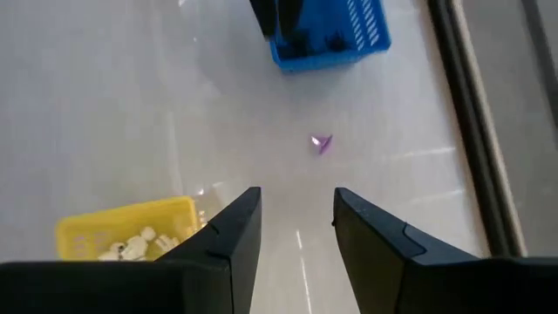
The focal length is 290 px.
what's the side-to-side gap from the fingers to the blue basket at pixel (350, 18)
Answer: Right 7.1 cm.
To aim the TCP right at the blue basket at pixel (350, 18), is that up or down in the image?
Answer: Up.
Is the yellow basket at pixel (88, 231) within a radius of 44 cm around the gripper fingertips? True or false?
Answer: True.
